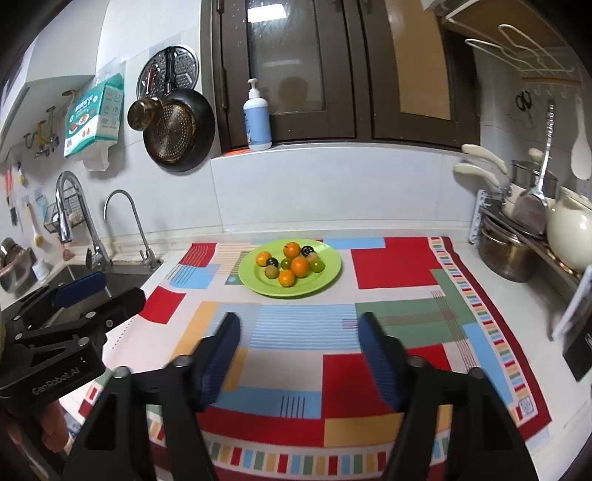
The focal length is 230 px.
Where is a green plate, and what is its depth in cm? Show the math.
Location: (251, 274)
Endpoints: (238, 270), (340, 265)
Size in the image = √((340 − 238)² + (270 − 265)²) = 102 px
Actual size ≈ 21.8 cm
Distance = focal length × actual size / size in the image = 230 × 21.8 / 102 = 49.2 cm
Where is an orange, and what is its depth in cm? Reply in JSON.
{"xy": [286, 278], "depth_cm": 42.8}
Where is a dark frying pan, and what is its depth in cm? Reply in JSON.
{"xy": [177, 135], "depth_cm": 43.7}
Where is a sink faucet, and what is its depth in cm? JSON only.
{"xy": [148, 259], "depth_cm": 55.3}
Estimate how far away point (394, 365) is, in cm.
7.5
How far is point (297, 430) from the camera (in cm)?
20.7
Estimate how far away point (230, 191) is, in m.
0.55
